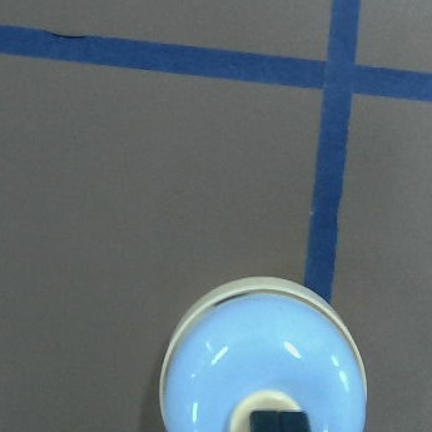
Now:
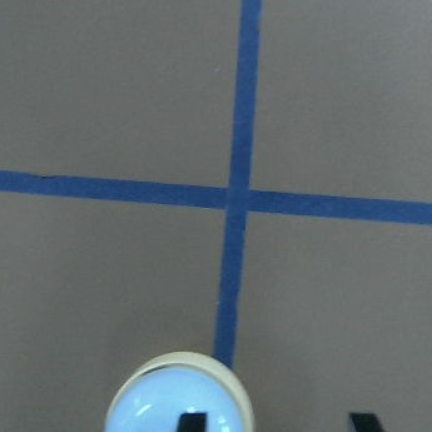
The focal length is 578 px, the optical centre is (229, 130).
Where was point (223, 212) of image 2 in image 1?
[320, 93]
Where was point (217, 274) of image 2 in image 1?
[310, 176]
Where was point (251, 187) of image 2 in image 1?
[357, 61]
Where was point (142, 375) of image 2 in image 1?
[213, 305]
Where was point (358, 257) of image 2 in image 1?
out of view
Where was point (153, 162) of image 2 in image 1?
[225, 23]
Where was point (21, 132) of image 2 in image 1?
out of view
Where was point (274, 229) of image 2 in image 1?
[389, 118]
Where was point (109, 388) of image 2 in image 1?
[156, 329]
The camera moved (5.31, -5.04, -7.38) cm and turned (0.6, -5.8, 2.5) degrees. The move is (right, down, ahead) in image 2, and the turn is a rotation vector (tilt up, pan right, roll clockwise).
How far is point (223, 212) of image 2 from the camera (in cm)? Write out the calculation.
In image 1: (320, 93)
Lens distortion: small
Corrected for the turn = (320, 93) rotated by (-0.6, 5.8, -2.5) degrees = (379, 93)
Disparity in x = 379 - 223 = 156 px
Pixels from centre = 379 - 229 = 150 px
Depth = (focal length * move right - pixels from centre * move ahead) / disparity = (578 * 5.31 - 150 * (-7.38)) / 156 = (3069.18 - (-1107)) / 156 = 4176.18 / 156 = 26.8 cm
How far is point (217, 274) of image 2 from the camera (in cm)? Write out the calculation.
In image 1: (310, 176)
Lens distortion: small
Corrected for the turn = (310, 176) rotated by (-0.6, 5.8, -2.5) degrees = (373, 178)
Disparity in x = 373 - 217 = 156 px
Pixels from centre = 373 - 229 = 144 px
Depth = (focal length * move right - pixels from centre * move ahead) / disparity = (578 * 5.31 - 144 * (-7.38)) / 156 = (3069.18 - (-1062.72)) / 156 = 4131.9 / 156 = 26.5 cm
